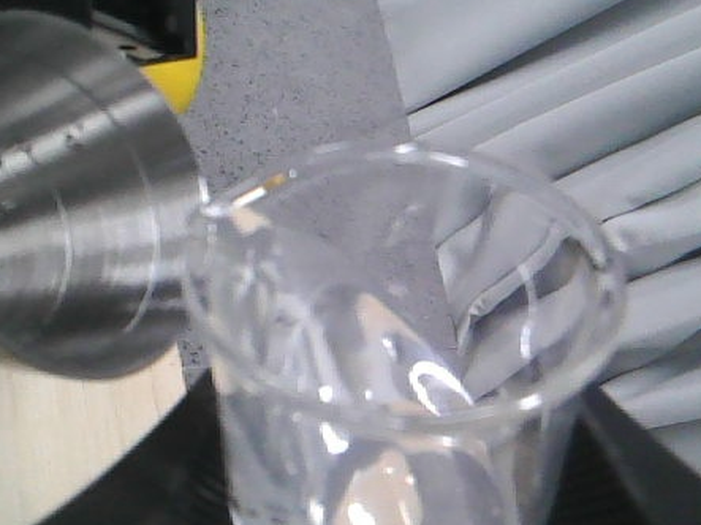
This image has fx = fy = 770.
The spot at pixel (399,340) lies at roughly 13.8 centimetres from the camera.
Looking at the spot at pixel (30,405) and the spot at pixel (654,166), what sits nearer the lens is the spot at pixel (30,405).
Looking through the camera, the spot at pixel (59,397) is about 27.1 centimetres away.
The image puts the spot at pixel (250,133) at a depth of 44.5 centimetres.
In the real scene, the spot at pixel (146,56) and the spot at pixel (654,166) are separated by 42.0 centimetres, point to point.
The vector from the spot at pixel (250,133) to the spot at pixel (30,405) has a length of 22.3 centimetres.
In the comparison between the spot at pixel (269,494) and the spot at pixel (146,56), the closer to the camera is the spot at pixel (269,494).
